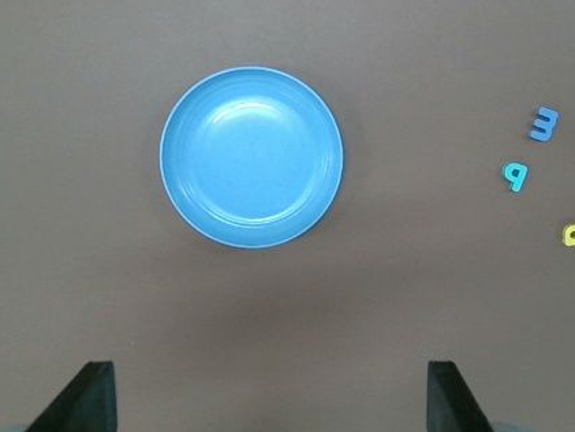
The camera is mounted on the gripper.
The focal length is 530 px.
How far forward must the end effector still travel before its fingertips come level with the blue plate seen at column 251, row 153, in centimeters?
43.0 centimeters.

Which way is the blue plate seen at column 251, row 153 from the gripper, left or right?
Left.

